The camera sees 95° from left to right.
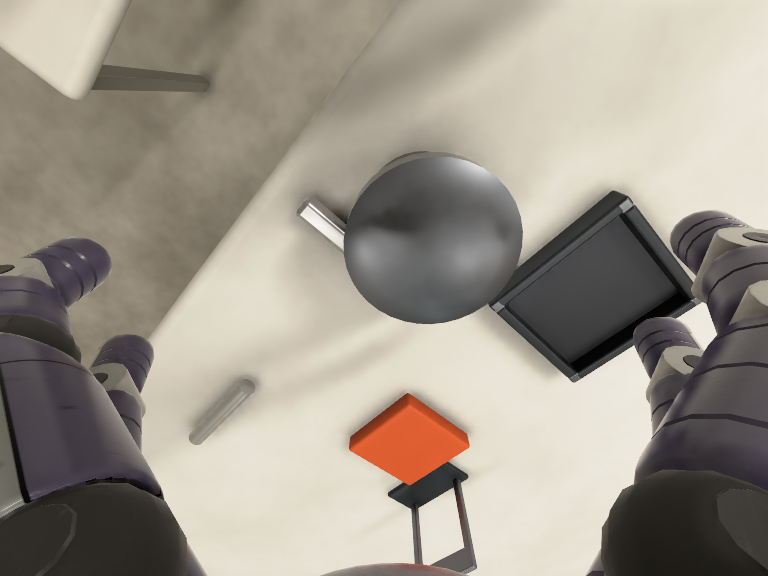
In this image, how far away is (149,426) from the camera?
1.632 feet

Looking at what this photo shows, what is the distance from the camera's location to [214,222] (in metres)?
1.131

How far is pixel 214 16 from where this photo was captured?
878 millimetres

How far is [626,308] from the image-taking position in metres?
0.392

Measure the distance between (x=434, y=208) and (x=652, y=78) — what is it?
0.763 ft

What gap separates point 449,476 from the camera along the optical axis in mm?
537

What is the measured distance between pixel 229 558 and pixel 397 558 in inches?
12.57

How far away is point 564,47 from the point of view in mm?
284

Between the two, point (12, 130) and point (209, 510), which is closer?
point (209, 510)

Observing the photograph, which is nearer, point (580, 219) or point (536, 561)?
point (580, 219)

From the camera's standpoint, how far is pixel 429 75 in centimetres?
29.4

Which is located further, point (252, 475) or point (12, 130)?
point (12, 130)

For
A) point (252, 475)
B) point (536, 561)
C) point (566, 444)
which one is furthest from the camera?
point (536, 561)

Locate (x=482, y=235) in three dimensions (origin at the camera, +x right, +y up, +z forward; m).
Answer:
(0.069, 0.037, 0.246)

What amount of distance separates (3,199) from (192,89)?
2.533 feet

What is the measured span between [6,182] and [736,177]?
65.71 inches

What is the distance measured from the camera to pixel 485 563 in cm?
67.7

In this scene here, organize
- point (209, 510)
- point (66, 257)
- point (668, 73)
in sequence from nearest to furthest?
point (66, 257)
point (668, 73)
point (209, 510)

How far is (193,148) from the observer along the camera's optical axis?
1.025m

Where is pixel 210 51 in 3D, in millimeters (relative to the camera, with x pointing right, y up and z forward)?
(-449, 612, 913)

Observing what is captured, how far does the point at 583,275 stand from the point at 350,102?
28.9cm

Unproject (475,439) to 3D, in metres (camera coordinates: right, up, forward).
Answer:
(0.132, -0.218, 0.508)

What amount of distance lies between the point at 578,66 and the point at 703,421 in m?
0.324
